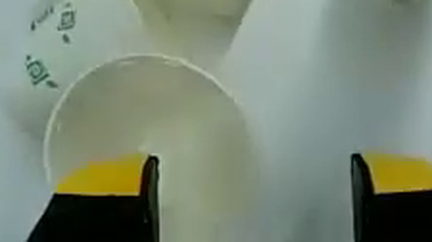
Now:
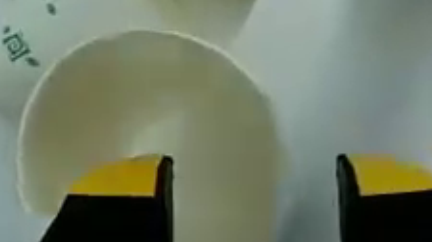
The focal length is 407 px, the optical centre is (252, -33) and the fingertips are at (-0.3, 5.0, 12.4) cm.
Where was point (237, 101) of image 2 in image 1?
[223, 116]
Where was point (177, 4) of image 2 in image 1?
[171, 31]
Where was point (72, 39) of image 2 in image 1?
[83, 65]
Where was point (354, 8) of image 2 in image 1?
[327, 28]
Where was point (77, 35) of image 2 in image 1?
[88, 61]
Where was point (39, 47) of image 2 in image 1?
[57, 72]
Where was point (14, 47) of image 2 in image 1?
[35, 72]
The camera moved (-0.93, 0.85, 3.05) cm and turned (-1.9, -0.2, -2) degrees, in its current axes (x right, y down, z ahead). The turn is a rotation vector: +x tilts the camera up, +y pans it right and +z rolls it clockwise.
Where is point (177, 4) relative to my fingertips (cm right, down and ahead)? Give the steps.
Match in image 1: (171, 31)
Lens distortion: small
With the camera's turn undone = (171, 31) rotated by (1.9, 0.2, 2) degrees = (171, 14)
Disparity in y = 14 - 4 = 10 px
Pixels from centre = 14 - (-33) = 47 px
Depth = (focal length × move down - pixels from centre × move ahead) / disparity = (407 × 0.85 - 47 × 3.05) / 10 = (345.95 - 143.35) / 10 = 202.6 / 10 = 20.3 cm
Right of the camera = (x - centre x) × depth / focal length = (177 - 252) × 20.3 / 407 = -3.7 cm
Down from the camera = (y - centre y) × depth / focal length = (4 - (-33)) × 20.3 / 407 = 1.8 cm
From the fingertips = (right, down, depth) - fingertips = (-3.7, 1.8, 20.3) - (-0.3, 5.0, 12.4) = (-3.4, -3.2, 7.9) cm
If I closed now, would that point be between the fingertips? no
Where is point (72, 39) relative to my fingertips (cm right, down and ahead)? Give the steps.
Match in image 1: (83, 65)
Lens distortion: too large to triangulate
Estimated depth ≈ 13.0 cm
Right of the camera ≈ -6.3 cm
Down from the camera ≈ 2.5 cm
From the fingertips = (right, down, depth) - fingertips = (-6.3, 2.5, 13.0) - (-0.3, 5.0, 12.4) = (-6.0, -2.5, 0.6) cm
If I closed now, would that point be between the fingertips? no
